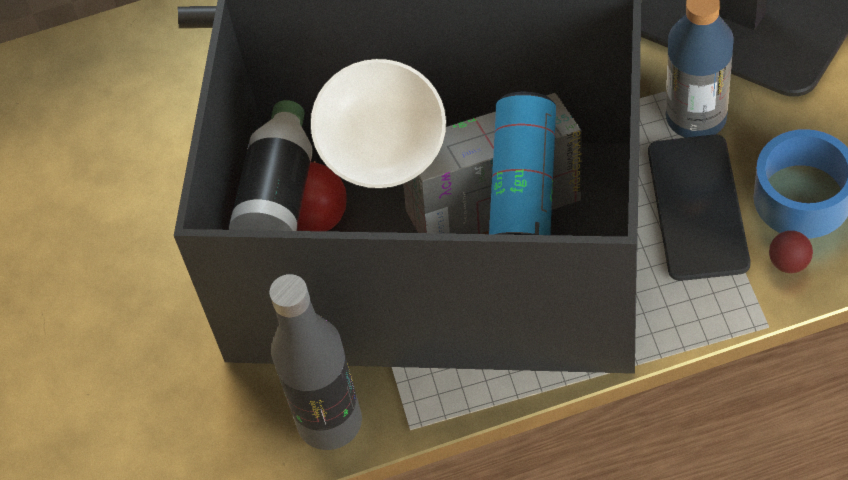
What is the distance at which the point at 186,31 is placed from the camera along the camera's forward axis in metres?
1.85

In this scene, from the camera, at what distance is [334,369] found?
57.48 inches

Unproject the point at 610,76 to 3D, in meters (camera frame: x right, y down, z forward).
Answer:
(0.174, -0.152, 1.619)

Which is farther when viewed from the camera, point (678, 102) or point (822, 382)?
point (822, 382)

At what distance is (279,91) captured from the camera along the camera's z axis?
5.516 feet

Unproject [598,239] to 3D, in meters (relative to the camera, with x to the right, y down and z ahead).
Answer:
(0.140, 0.000, 1.395)

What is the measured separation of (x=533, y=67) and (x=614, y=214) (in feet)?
0.54

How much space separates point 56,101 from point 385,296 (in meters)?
0.51

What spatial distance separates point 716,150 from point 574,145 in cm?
19.6

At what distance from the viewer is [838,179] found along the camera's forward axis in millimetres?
1659

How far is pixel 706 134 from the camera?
1699 mm

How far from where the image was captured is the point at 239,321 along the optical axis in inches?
61.10

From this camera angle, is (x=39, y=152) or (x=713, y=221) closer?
(x=713, y=221)

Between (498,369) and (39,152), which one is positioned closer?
(498,369)

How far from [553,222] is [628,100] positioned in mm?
136

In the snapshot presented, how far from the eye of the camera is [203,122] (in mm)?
1501

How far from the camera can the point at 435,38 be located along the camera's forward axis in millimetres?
1593
